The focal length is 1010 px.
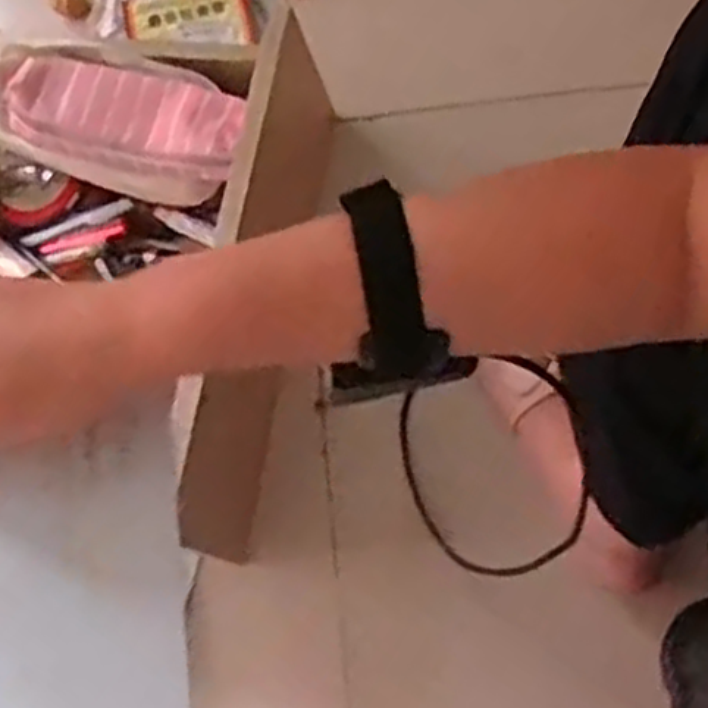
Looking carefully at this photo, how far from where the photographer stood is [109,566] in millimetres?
420

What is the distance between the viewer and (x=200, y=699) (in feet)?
2.408

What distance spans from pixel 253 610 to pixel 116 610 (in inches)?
14.21

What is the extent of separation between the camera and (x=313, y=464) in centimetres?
77.4

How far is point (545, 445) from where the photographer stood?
28.92 inches

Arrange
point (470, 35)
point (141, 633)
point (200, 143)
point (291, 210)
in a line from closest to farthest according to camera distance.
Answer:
point (141, 633) → point (200, 143) → point (291, 210) → point (470, 35)

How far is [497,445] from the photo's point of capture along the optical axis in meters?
0.747

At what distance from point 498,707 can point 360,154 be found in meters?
0.453

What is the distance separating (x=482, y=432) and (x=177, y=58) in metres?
0.374

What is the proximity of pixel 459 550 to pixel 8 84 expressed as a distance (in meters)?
0.487

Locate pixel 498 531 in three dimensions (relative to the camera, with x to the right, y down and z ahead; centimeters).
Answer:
(10.8, 13.0, 75.4)

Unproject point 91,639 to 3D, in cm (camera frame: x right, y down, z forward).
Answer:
(-10.0, 10.8, 40.4)

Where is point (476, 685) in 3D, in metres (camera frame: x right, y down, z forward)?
(0.090, 0.239, 0.752)

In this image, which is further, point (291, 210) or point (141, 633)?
point (291, 210)

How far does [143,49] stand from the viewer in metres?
0.793

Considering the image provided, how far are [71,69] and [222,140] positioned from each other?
13.8 centimetres

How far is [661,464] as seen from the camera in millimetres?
572

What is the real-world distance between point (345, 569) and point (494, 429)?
15.3 cm

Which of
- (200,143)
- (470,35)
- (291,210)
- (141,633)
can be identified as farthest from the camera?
(470,35)

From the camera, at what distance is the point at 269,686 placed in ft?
2.456

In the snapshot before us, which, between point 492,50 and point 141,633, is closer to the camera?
point 141,633

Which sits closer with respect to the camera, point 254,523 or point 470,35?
point 254,523

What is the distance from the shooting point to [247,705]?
741 millimetres
